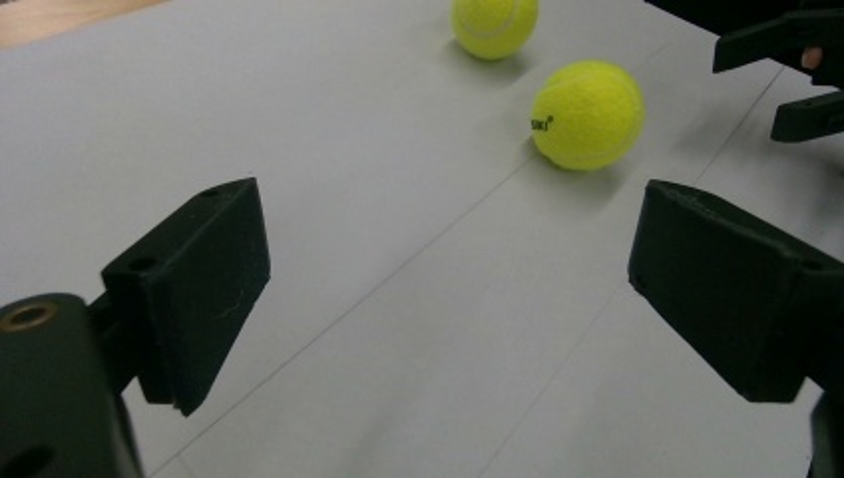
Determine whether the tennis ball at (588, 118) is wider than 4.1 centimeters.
yep

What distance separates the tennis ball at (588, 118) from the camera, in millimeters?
243 millimeters

